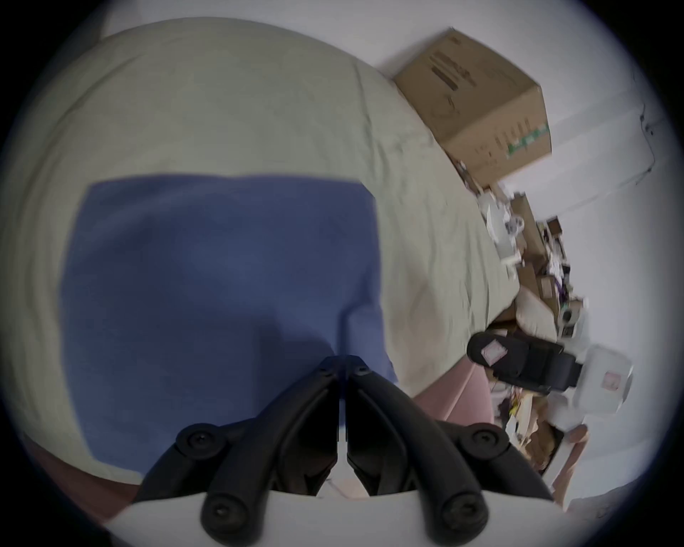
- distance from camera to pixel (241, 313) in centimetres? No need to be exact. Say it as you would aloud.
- twelve centimetres
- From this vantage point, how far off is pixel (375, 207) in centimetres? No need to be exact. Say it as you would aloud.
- twenty-one centimetres
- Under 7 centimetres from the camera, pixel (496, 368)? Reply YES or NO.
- NO
